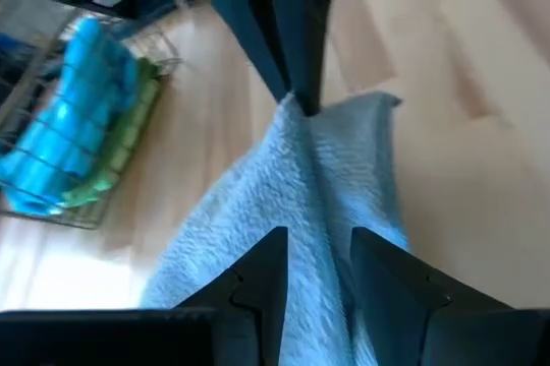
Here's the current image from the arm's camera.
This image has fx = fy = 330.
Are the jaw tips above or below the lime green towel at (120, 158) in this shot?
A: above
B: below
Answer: B
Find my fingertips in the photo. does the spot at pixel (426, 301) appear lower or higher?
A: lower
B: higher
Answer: A
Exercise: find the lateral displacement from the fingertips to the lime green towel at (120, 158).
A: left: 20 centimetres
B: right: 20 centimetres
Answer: A
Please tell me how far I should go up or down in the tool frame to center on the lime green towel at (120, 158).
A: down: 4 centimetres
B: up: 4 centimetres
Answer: A
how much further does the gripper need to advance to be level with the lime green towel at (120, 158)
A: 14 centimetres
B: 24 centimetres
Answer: B
